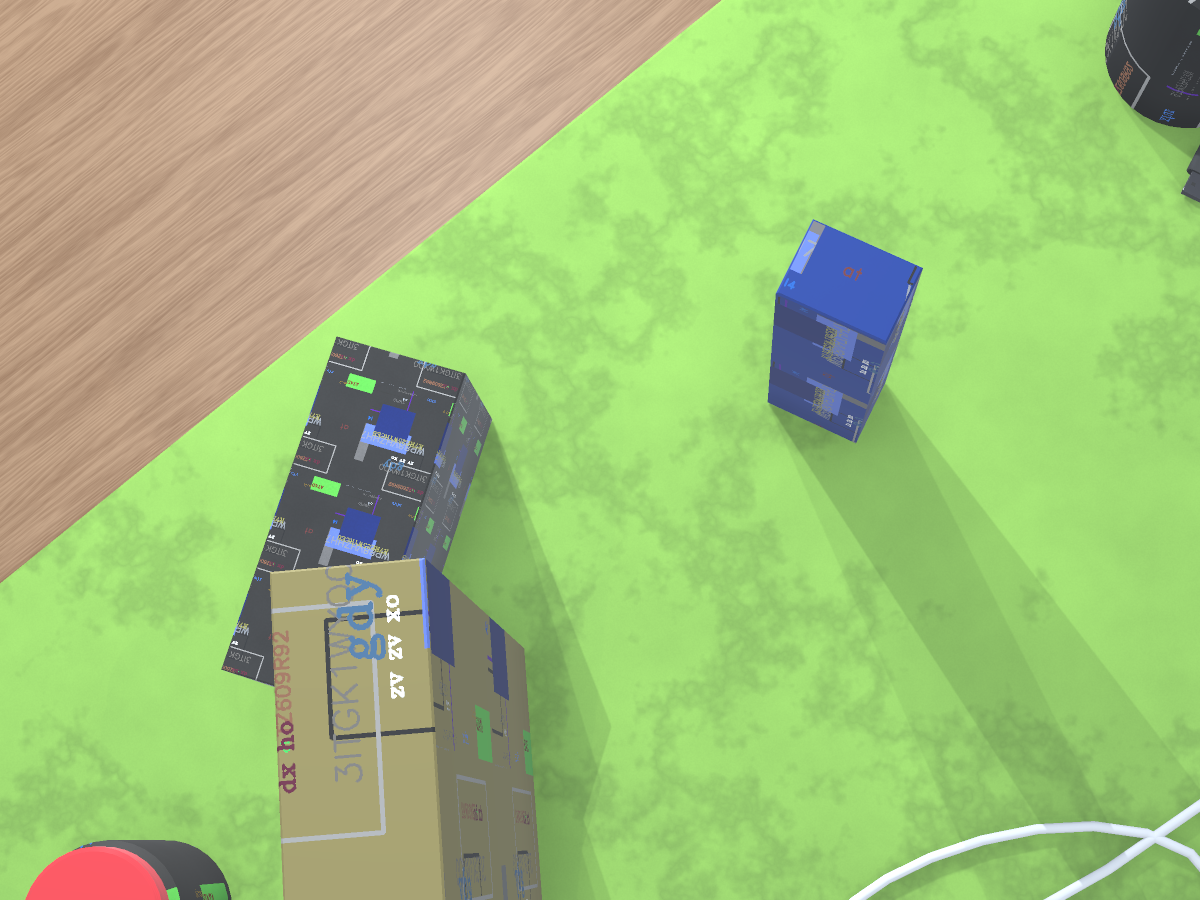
> Let me know whether the box @ 367,479 is farther from the camera than 1 metre.
no
> What's nearer the camera in this picture, the surface at 339,534 or the surface at 302,327?
the surface at 339,534
> Camera-to-surface at 863,815 range?
0.882 metres
> Looking at this photo, is the surface at 369,897 or the surface at 487,608 farther from where the picture was taken?
the surface at 487,608
> What distance is there between the surface at 357,136 and the box @ 367,479?
1.106 metres
> Say the depth of the surface at 809,414.
0.909 metres
